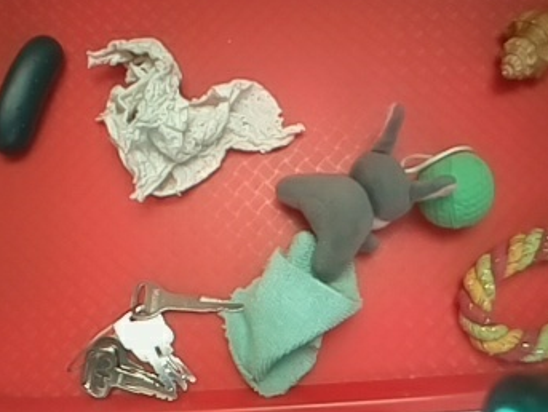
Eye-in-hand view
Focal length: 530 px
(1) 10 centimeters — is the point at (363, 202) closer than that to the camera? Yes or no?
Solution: No
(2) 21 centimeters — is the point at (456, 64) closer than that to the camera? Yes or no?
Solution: No
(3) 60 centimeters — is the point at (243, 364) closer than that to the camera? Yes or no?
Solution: Yes
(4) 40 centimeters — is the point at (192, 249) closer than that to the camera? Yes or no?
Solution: Yes
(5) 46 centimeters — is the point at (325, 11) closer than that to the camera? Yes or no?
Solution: Yes
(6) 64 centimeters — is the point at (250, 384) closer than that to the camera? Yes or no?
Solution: Yes
